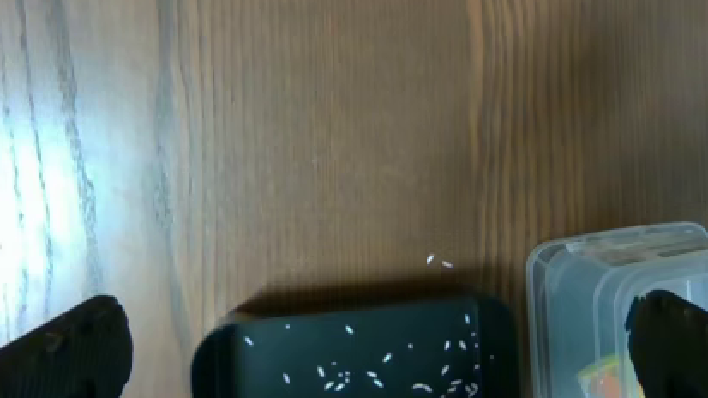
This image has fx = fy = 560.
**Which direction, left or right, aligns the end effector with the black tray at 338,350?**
left

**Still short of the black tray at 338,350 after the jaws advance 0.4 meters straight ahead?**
no

